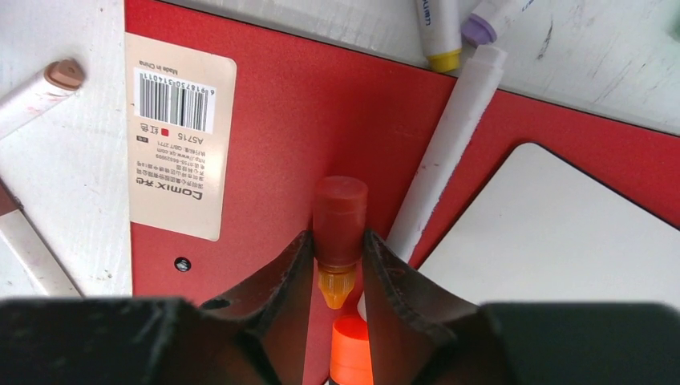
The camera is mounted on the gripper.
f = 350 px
viewer distance to the surface at 232,69 - 124 millimeters
camera range to the surface at 176,277 - 167 millimeters
the surface at 643,138 distance to camera - 126 millimeters
